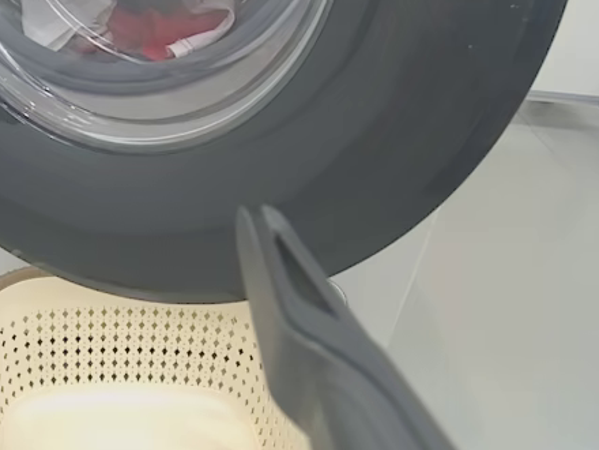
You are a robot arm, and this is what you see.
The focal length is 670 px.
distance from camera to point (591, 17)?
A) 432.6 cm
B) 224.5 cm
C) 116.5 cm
C)
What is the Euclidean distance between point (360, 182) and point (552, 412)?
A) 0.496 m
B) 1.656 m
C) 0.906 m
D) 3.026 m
A)
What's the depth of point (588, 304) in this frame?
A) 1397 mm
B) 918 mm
B)
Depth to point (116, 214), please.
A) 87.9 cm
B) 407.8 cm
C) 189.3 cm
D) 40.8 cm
D)
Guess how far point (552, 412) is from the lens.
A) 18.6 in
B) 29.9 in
B)
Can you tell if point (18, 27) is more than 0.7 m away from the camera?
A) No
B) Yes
A)
